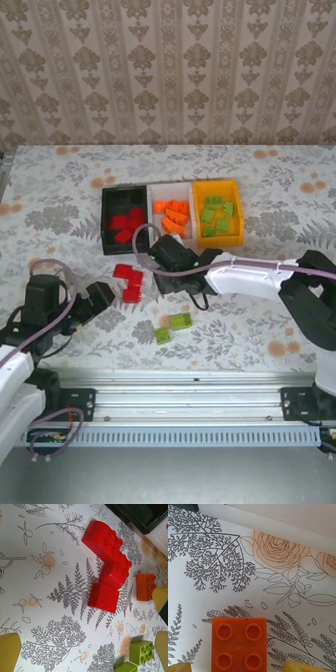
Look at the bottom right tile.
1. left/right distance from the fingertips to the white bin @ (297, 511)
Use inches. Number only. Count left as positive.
-1.2
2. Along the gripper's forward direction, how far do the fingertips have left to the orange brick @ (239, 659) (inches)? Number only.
0.4
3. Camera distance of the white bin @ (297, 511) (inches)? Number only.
3.7
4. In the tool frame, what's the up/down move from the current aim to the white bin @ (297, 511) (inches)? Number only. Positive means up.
2.8
